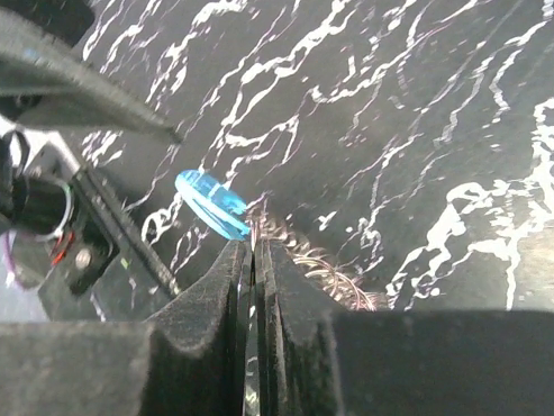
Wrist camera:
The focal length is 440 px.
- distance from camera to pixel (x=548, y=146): 275 mm.
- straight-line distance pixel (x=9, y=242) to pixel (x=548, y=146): 553 mm.
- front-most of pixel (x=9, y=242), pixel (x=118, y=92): Pixel (x=118, y=92).
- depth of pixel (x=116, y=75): 497 mm.
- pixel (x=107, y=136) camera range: 479 mm.
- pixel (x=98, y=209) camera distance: 458 mm.
